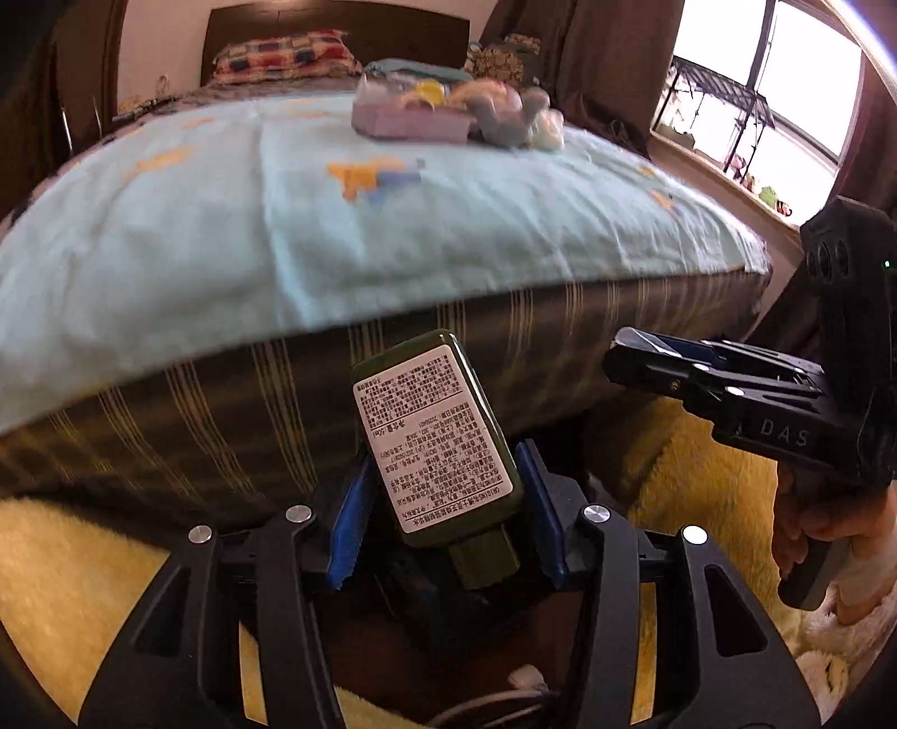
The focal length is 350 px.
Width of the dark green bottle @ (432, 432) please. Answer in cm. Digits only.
3.7
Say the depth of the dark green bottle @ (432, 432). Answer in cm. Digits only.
9.8
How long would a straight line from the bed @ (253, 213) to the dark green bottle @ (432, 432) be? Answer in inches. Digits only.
4.3
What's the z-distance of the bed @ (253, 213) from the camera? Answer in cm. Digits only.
11.4
